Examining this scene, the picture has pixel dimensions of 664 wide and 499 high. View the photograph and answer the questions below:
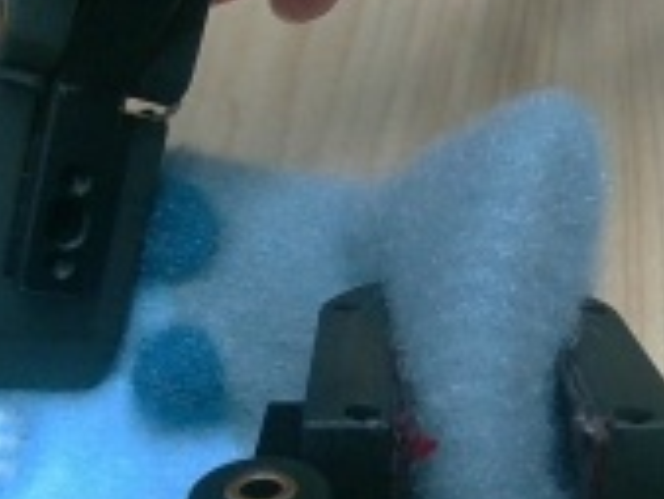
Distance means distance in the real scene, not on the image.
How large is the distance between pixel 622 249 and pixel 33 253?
128 mm

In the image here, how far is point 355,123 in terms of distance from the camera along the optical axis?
0.725 ft

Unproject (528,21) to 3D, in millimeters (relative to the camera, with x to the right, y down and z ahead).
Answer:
(51, -58, 224)

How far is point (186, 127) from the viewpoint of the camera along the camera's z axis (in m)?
0.235

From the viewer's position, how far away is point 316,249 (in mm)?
114

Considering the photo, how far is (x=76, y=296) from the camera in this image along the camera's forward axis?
10.9 cm

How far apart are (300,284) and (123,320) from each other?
2.3 cm

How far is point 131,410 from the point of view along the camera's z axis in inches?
4.58

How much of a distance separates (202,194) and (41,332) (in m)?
0.031

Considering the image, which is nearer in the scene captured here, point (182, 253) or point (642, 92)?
point (182, 253)

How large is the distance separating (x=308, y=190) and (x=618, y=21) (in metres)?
0.129

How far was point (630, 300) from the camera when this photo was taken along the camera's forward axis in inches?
6.95

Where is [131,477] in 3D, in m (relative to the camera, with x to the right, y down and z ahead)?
(-0.027, 0.031, 0.114)

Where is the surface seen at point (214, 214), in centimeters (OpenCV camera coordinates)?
(-1.7, -0.5, 12.4)

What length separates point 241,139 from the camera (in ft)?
0.748

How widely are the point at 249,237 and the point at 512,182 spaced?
4.2cm

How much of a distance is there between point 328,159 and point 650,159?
7.7 centimetres

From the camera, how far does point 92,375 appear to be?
114 mm

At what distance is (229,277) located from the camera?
0.119 m
